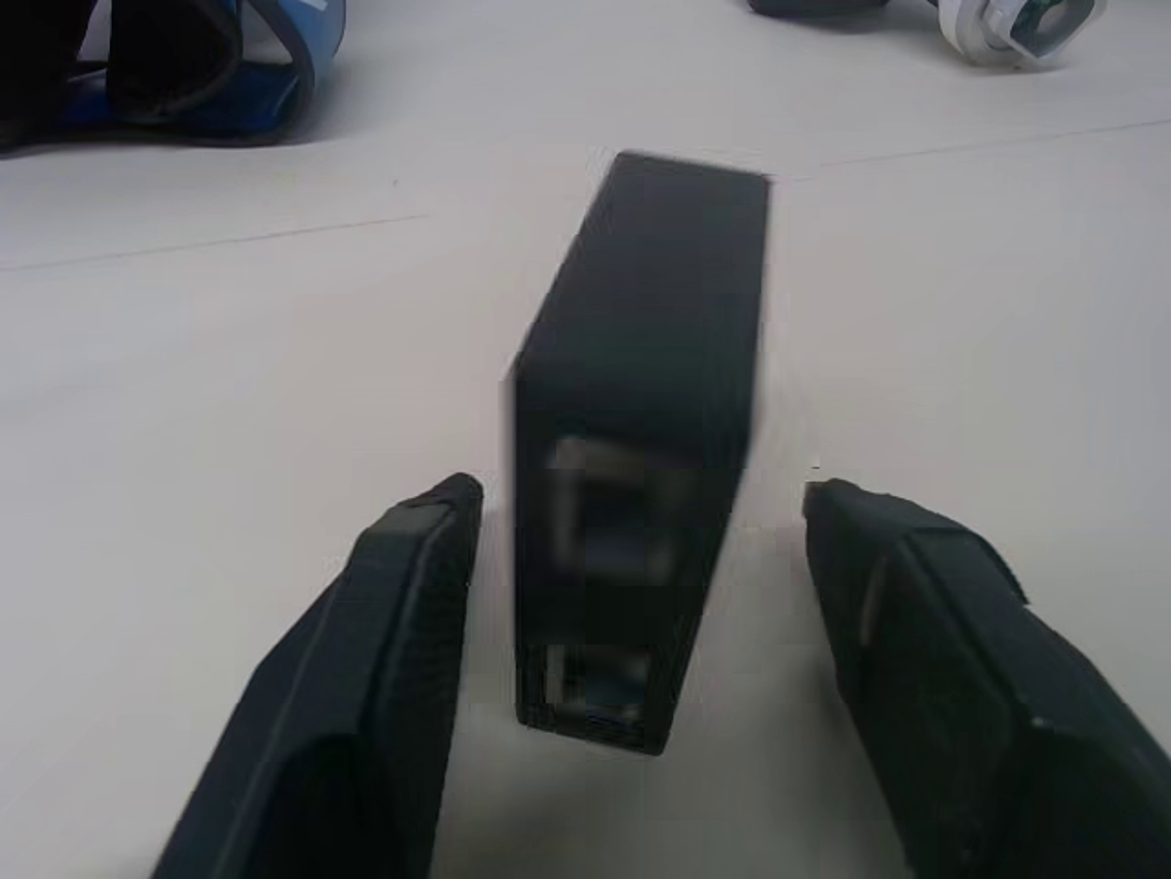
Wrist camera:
Estimate the actual length of the small black box at (x=643, y=442).
=> The maximum extent of the small black box at (x=643, y=442) is roughly 7.6 cm.
How wide is the small black box at (x=643, y=442), for grasping purposes?
=> A gripper closing on the small black box at (x=643, y=442) needs an opening of about 2.1 cm.
